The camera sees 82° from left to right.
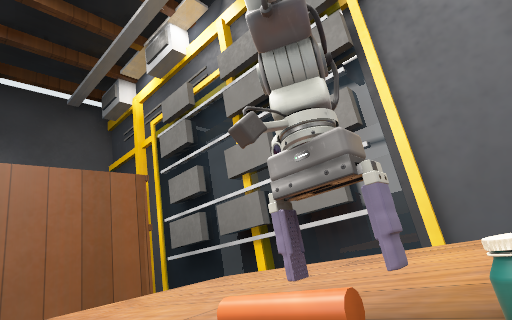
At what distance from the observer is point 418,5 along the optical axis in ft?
6.048

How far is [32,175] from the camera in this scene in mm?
1332

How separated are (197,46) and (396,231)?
3408mm

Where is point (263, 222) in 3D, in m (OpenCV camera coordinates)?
(0.057, 0.475, 2.243)

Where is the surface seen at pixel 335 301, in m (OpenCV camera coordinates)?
(0.066, 0.118, 0.246)

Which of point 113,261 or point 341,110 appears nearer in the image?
point 113,261

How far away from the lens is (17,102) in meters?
3.877

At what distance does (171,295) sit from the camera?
39.00 inches

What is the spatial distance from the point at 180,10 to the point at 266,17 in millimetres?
3436

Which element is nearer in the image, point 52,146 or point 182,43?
point 182,43

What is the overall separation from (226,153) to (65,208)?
4.618 ft

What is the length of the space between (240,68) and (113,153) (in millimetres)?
2907

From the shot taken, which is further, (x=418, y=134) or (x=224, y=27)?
(x=224, y=27)

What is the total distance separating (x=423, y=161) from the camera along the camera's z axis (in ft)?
5.657

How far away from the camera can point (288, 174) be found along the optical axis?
313 mm

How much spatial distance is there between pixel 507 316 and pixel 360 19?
216.1 cm

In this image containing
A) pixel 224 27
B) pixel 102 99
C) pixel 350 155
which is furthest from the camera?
pixel 102 99

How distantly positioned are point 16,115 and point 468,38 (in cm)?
480.9

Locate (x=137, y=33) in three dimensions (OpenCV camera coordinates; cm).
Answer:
(-131.8, -140.7, 327.9)

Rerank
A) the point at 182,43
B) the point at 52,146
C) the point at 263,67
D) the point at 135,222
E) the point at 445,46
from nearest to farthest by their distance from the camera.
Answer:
1. the point at 263,67
2. the point at 135,222
3. the point at 445,46
4. the point at 182,43
5. the point at 52,146

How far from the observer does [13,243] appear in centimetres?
120.4

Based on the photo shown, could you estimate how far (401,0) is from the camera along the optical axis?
191.7 cm

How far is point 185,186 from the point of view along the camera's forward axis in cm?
295.4
